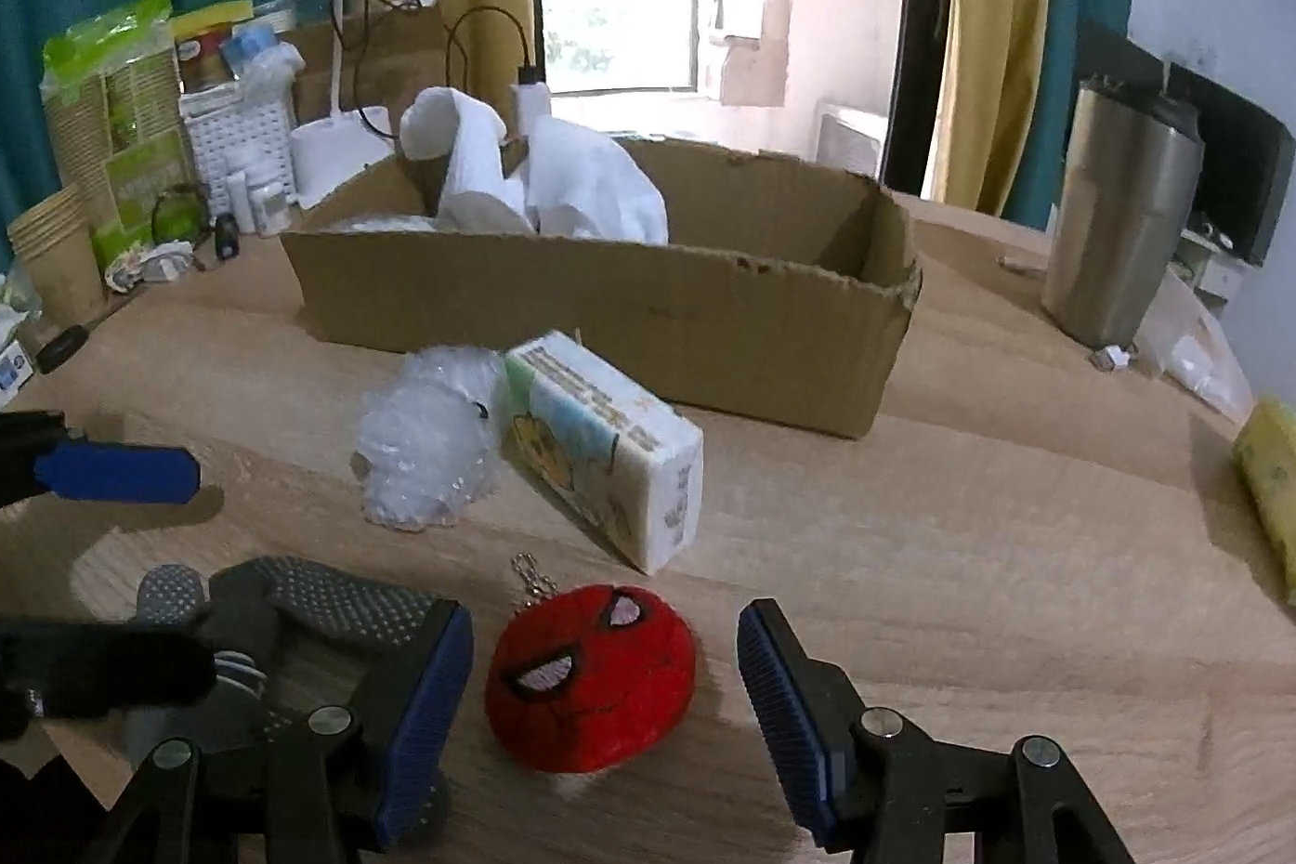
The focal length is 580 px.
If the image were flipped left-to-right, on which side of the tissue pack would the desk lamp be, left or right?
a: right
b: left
a
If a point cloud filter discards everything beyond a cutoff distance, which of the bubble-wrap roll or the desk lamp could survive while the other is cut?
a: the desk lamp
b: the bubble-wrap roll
b
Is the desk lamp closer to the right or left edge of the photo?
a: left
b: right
a
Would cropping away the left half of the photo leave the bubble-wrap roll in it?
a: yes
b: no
b
